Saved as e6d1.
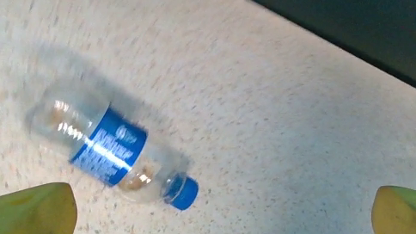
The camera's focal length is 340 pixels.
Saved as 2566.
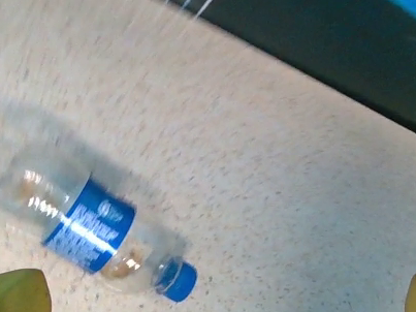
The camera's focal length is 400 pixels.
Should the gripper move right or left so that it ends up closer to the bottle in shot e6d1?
left
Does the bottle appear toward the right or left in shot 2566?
left
